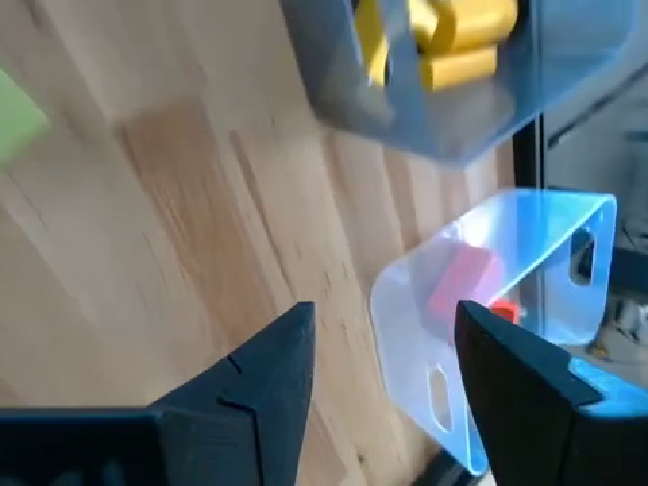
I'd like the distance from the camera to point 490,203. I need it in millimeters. 352 mm
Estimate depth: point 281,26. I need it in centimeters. 20.5 cm
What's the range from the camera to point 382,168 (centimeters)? 27.0 cm
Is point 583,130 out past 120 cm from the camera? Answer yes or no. yes
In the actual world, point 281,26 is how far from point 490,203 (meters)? 0.226 m
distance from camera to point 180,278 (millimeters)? 207 mm
